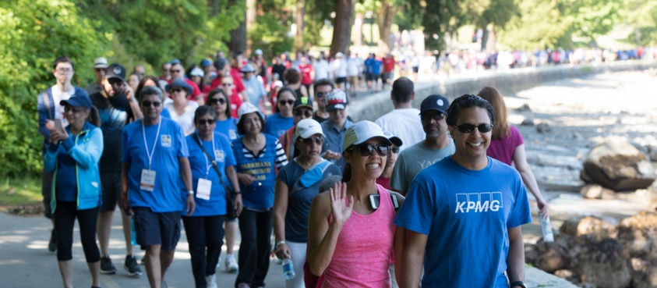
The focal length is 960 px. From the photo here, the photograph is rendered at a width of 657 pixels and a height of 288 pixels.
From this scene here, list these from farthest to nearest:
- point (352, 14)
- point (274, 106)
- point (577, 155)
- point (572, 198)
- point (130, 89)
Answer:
point (352, 14), point (577, 155), point (572, 198), point (274, 106), point (130, 89)

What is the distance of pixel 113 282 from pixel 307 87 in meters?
19.9

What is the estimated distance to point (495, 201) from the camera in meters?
4.28

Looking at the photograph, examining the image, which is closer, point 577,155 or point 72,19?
point 72,19

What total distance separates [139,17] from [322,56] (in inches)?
374

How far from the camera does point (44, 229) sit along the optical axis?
11102 millimetres

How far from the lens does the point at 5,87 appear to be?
1348cm

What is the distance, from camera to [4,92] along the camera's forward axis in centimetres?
1348

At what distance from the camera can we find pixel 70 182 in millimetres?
7582

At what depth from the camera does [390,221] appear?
4.57 metres

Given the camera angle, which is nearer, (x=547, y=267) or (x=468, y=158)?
(x=468, y=158)

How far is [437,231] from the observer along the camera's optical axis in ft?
14.3

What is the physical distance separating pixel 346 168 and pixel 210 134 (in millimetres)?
3320

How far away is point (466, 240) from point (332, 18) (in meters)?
34.7

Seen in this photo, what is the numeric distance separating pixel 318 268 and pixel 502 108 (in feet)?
10.2

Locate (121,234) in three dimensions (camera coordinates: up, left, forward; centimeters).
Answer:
(-105, 240, 1113)

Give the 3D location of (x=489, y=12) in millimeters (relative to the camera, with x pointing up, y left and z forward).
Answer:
(8117, -10002, 59531)

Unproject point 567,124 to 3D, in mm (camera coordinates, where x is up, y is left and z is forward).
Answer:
(788, -9679, 38844)

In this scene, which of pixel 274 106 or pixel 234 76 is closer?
pixel 274 106

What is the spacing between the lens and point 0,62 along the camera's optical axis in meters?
13.4

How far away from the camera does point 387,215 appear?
15.0ft

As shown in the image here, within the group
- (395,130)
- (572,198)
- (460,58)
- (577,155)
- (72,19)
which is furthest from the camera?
(460,58)

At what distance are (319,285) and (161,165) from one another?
10.6 ft
